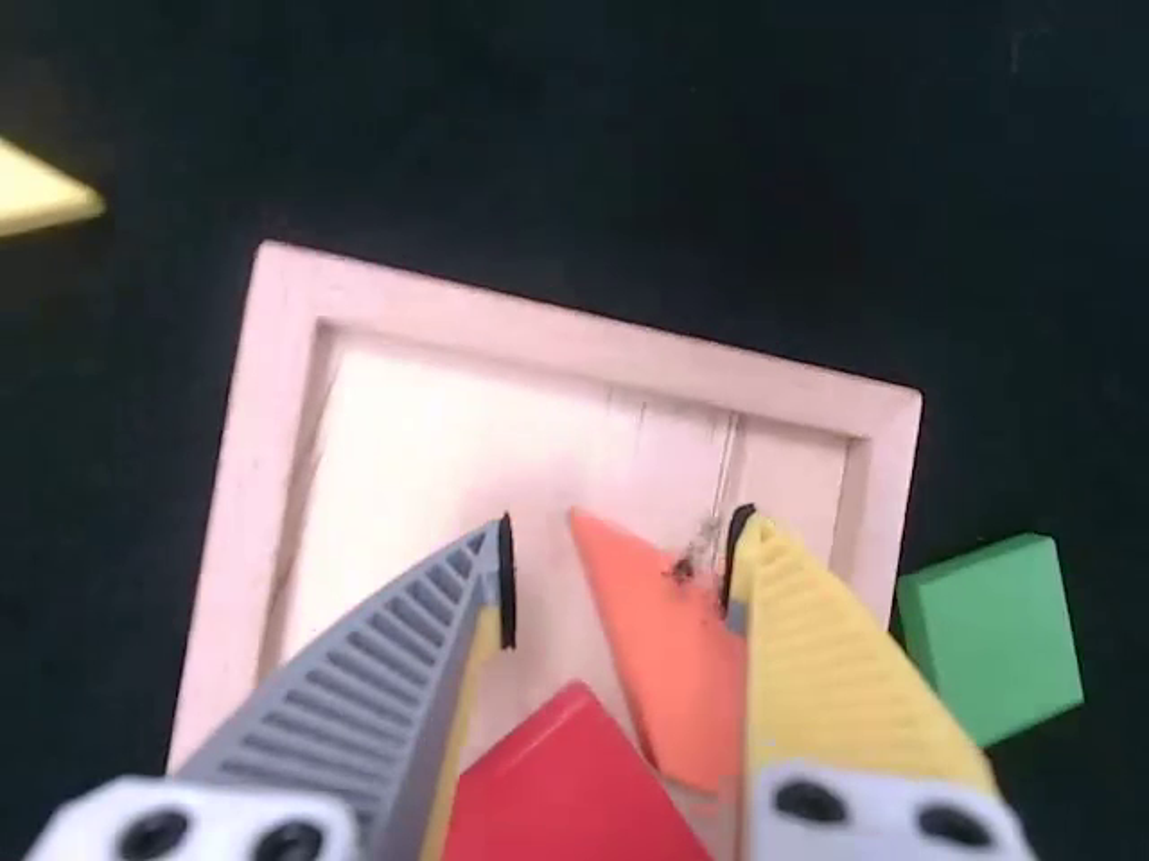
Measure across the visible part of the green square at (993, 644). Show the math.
Physical size ~ 3.8 cm
Edges: (963, 555), (1024, 731)
Apparent size = sqrt((1024 - 963)**2 + (731 - 555)**2) = 186 px
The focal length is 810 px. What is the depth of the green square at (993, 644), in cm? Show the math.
Depth = focal length * physical size / apparent size = 810 * 3.8 / 186 = 16.5 cm
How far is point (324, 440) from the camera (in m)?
0.134
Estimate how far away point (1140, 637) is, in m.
0.191
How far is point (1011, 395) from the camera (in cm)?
17.9
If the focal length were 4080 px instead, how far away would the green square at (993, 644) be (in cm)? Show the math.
Depth = focal length * physical size / apparent size = 4080 * 3.8 / 186 = 83.4 cm
